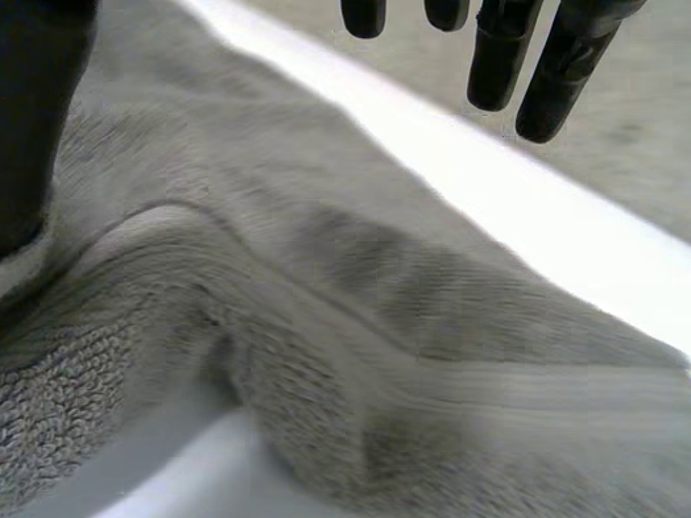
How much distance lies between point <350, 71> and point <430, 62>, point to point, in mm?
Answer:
106 mm
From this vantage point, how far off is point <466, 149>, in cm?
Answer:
57.3 cm
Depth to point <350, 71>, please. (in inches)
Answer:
27.1 in
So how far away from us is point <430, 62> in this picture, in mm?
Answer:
683 mm
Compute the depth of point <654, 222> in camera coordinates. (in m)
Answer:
0.586 m
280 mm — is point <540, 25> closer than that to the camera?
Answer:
no
